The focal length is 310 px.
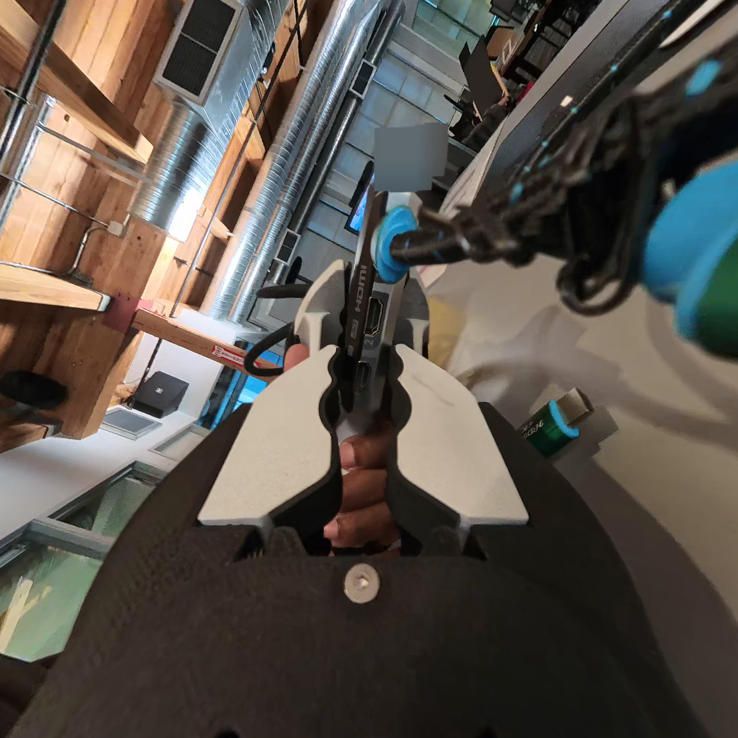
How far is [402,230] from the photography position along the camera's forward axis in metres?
0.084

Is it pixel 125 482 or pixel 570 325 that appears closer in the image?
pixel 570 325

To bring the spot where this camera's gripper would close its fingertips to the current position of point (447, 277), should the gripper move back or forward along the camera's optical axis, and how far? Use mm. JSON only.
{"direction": "forward", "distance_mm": 258}

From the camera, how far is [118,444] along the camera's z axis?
2999 mm

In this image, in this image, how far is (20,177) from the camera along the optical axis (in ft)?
6.352

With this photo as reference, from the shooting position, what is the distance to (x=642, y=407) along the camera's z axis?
0.106 m

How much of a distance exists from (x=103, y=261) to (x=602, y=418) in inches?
142.88

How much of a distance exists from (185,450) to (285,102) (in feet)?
16.965

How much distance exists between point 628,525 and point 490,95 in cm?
302.6

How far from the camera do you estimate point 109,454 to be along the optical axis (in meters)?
2.820

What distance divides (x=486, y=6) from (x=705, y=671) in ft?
25.178

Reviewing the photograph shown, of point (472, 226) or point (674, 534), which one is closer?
point (472, 226)

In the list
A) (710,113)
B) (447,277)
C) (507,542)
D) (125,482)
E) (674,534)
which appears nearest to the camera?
(710,113)

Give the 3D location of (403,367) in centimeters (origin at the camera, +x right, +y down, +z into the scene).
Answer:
(1.3, -0.1, 11.1)

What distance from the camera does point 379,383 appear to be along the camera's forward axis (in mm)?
133

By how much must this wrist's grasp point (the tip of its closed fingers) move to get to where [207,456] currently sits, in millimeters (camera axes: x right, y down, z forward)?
(-39, 30, -68)

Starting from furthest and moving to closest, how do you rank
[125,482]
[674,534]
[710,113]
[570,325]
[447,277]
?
1. [125,482]
2. [447,277]
3. [570,325]
4. [674,534]
5. [710,113]

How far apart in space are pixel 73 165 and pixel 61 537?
2596mm

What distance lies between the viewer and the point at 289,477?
7.1cm

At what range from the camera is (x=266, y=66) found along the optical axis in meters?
2.776

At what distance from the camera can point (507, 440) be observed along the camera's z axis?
81mm

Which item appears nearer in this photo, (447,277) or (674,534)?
(674,534)

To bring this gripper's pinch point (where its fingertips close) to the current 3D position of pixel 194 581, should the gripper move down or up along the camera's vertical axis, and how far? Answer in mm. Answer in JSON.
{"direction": "down", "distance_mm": 45}

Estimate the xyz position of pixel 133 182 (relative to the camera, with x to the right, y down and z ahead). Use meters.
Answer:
(-1.884, -1.490, 2.477)

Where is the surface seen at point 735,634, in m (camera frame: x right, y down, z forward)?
(0.080, 0.058, 0.067)

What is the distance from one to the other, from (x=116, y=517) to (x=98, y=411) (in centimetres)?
97.4

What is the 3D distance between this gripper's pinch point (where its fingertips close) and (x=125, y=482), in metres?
3.616
